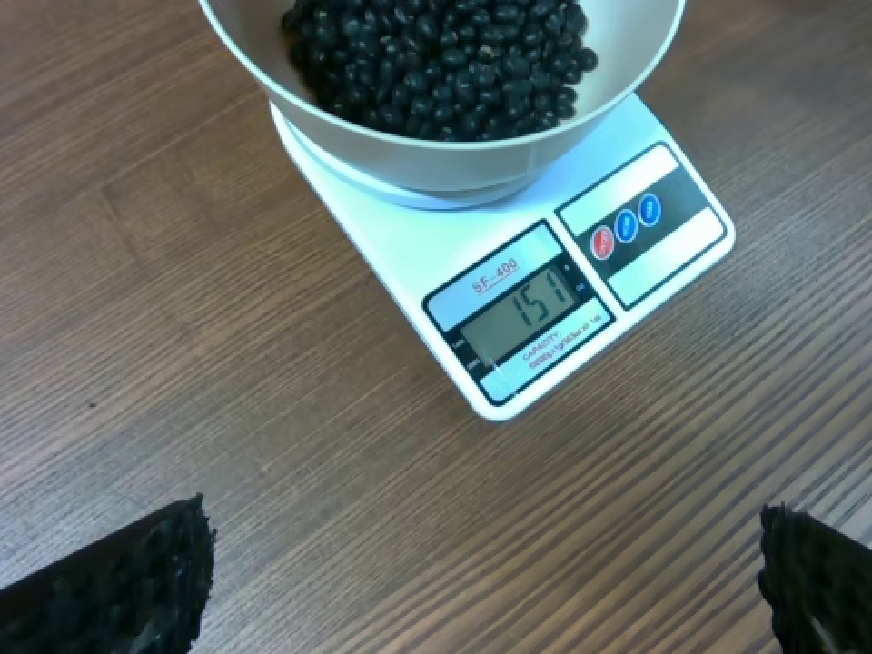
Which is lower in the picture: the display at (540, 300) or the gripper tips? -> The gripper tips.
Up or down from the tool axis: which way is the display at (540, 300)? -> Down.
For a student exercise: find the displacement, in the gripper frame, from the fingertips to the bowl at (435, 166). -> Left by 2.0 centimeters, up by 3.6 centimeters and forward by 12.0 centimeters.
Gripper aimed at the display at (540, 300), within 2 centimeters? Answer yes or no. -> No.
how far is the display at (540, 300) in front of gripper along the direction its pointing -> 16.3 centimeters.
